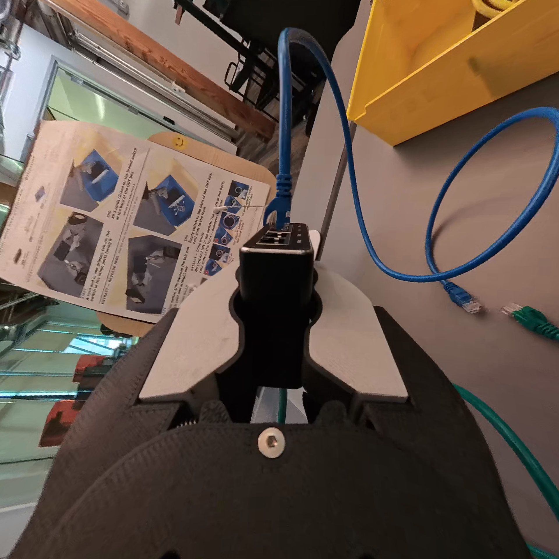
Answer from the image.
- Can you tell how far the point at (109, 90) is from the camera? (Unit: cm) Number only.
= 308.9
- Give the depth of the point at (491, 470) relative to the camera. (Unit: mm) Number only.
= 49
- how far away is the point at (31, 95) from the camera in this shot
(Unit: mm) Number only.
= 2724
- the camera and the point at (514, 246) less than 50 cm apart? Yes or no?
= yes
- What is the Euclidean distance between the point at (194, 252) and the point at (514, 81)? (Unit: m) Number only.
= 0.457
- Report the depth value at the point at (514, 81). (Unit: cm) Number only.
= 25.5
